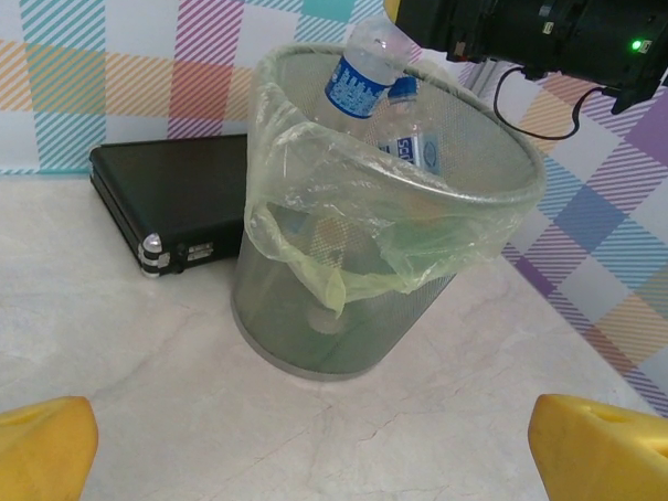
Query: what's the forward distance to the bagged bin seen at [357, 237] from the fingertips along the gripper's pointing direction
Roughly is fine. Tell me briefly.
Result: 22cm from the fingertips.
Query: How far does the bottle seen at [377, 51] sit to either side of the jaws? Roughly is fine. Tell me briefly.
Result: 6cm right, approximately.
Query: In image space from the wrist cam, does the gripper go up or down toward the bottle seen at [377, 51]? Answer in a sentence.
Result: The answer is up.
Query: Where along the depth axis is the label seen at [354, 94], counting from the camera? Roughly is fine. Tell me briefly.
Result: Estimated at 41cm.
Query: What's the horizontal offset of the label seen at [354, 94] from the tool tip in this view? Roughly is fine. Tell me briefly.
Result: About 4cm right, I think.
